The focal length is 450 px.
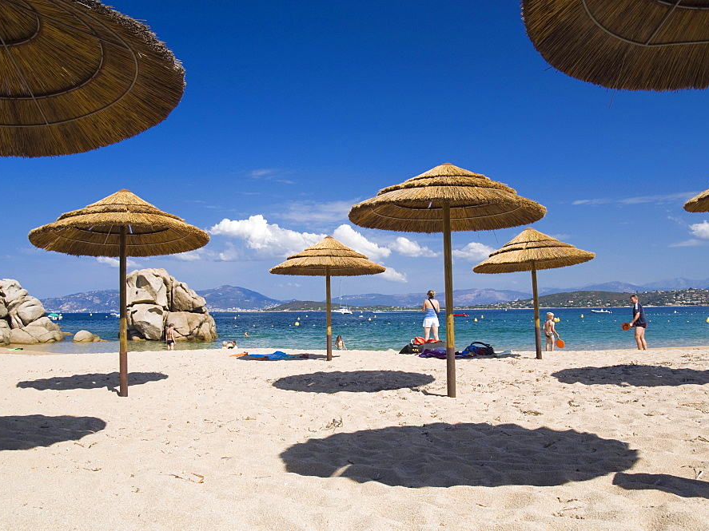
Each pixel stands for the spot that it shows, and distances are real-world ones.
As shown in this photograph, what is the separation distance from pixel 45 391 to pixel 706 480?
809 centimetres

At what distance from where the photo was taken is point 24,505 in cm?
245

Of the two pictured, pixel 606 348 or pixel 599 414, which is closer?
pixel 599 414

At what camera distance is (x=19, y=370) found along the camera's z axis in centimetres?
927

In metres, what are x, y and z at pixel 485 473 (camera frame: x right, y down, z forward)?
(0.90, 1.42, 3.06)

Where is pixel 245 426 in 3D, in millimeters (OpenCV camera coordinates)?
(-1111, 1656, 4637)

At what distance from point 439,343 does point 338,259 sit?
3391 mm

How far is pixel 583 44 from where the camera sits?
2.97 meters

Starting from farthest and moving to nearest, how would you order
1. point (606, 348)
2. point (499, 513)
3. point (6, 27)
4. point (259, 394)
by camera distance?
1. point (606, 348)
2. point (259, 394)
3. point (6, 27)
4. point (499, 513)

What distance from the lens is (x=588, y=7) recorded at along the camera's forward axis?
2.73 metres

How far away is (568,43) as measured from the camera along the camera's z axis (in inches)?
117

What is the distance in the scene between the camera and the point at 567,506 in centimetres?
246

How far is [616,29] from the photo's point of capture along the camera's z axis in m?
2.88

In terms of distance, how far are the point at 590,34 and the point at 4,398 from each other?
8.10 m

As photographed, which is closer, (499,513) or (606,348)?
(499,513)

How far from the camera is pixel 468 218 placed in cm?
709

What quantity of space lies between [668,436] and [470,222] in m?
4.24

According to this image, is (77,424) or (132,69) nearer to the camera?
(132,69)

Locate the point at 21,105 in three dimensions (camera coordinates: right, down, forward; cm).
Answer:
(-261, -126, 359)

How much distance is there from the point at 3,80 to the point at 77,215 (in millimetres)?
2936

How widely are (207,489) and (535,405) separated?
3.85 metres

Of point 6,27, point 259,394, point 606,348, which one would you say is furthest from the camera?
point 606,348

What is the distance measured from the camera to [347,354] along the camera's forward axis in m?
11.7
